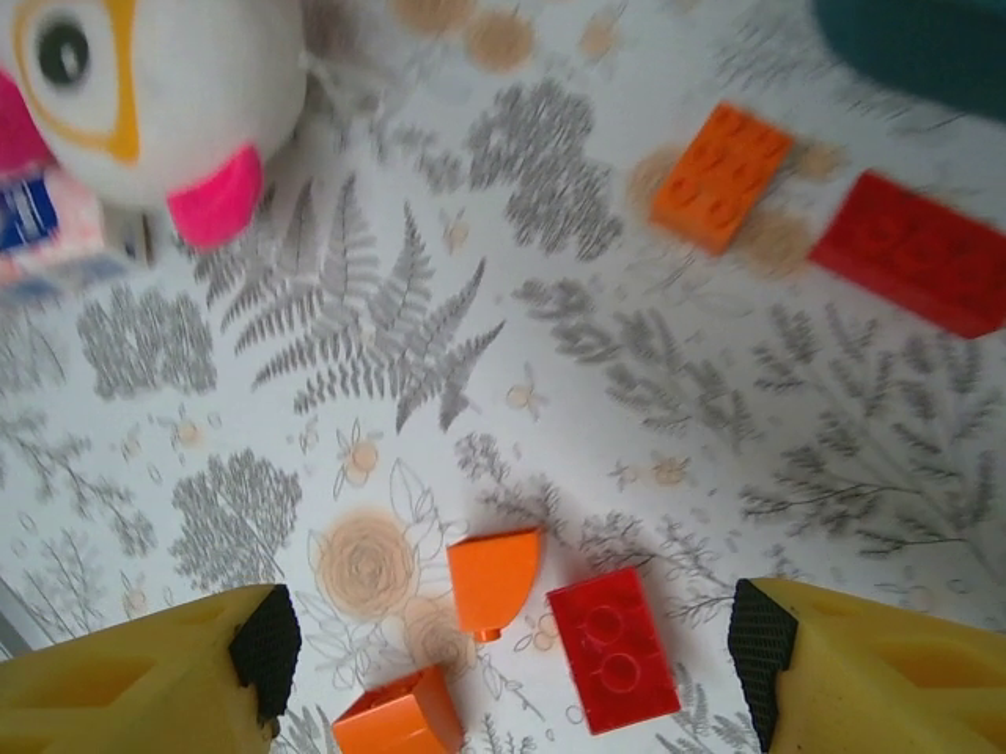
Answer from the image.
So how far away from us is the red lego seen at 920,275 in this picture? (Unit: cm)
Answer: 20.9 centimetres.
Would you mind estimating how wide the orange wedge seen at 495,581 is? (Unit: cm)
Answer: 2.8 centimetres.
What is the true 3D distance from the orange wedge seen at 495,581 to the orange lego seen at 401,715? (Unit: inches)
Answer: 2.2 inches.
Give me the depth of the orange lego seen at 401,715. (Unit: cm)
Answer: 20.3 centimetres.
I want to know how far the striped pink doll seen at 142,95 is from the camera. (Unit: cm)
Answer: 20.5 centimetres.
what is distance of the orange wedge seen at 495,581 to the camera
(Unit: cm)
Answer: 20.4 centimetres.
